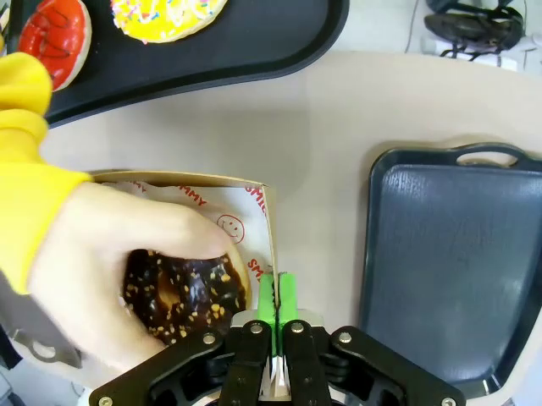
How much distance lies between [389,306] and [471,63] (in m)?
0.309

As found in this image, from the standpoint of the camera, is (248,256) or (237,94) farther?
(237,94)

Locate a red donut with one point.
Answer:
(54, 35)

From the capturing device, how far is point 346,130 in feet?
1.007

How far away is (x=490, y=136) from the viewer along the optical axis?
11.11 inches

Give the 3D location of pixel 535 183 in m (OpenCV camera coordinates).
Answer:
(0.333, -0.032, 0.283)

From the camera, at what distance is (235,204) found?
143mm

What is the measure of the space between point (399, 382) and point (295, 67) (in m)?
0.289

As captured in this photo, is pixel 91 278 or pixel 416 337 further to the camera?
pixel 416 337

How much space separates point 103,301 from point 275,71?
0.260 m

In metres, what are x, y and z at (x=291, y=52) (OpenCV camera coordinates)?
(0.021, -0.163, 0.289)

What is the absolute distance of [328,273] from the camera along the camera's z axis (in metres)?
0.356

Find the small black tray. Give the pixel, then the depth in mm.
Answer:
(254, 51), 293 mm

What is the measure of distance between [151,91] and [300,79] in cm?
16.9

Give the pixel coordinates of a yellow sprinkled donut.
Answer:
(165,11)

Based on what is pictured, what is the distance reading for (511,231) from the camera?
303mm

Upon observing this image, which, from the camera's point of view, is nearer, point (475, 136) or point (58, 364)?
point (475, 136)

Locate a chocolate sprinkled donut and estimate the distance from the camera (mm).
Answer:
(188,293), 156 mm

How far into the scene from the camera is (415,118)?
0.293 meters

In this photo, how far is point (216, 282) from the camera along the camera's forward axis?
147mm

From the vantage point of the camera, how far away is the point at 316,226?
1.118 feet
